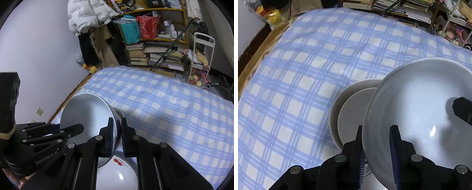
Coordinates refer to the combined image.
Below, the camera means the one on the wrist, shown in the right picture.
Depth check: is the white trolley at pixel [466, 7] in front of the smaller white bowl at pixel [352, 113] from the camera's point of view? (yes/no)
No
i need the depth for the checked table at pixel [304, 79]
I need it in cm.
Roughly 31.2 centimetres
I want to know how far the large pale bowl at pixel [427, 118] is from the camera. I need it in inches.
Roughly 5.3 inches
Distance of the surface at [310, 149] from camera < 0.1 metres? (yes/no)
No
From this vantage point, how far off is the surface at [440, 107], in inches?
Roughly 5.1 inches
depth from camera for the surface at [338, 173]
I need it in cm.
Roughly 7.2 centimetres
